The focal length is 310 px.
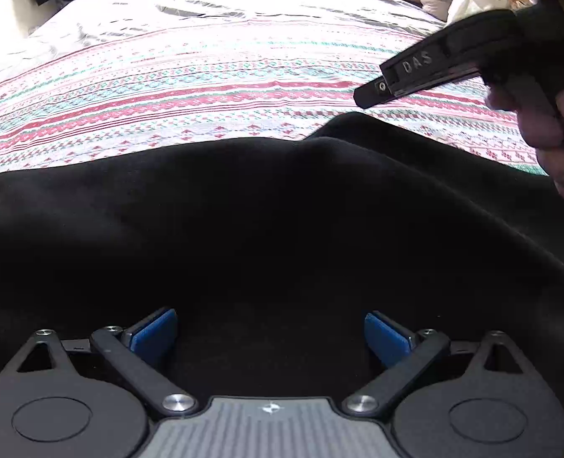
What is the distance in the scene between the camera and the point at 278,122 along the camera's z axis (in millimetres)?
271

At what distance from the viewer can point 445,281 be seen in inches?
6.30

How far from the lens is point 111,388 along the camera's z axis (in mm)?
58

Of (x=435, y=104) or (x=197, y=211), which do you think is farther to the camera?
(x=435, y=104)

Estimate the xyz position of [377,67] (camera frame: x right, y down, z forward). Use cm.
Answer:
(13.6, -22.9, 38.4)

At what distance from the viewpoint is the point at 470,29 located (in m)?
0.091

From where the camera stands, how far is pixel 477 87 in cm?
40.5

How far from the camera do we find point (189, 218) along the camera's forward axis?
149 mm

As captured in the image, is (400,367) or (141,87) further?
(141,87)

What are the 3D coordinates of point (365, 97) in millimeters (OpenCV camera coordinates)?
(54, -85, 183)

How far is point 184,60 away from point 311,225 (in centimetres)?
34.1

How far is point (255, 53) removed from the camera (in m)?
0.383

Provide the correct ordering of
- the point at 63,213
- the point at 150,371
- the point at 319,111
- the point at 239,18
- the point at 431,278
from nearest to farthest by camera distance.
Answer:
the point at 150,371, the point at 63,213, the point at 431,278, the point at 319,111, the point at 239,18

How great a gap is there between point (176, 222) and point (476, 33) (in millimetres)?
164

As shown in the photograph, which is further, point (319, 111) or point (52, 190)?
point (319, 111)

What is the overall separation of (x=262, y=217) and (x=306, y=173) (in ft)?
0.114

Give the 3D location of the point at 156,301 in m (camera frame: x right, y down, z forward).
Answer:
(-0.061, 0.035, 0.140)

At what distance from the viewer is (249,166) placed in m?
0.163

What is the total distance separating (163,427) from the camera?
0.163 ft

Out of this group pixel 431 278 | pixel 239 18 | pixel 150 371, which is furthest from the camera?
pixel 239 18

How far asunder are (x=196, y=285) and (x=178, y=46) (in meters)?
0.426

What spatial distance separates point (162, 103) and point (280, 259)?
0.234m

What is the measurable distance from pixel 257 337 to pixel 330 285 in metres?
0.045
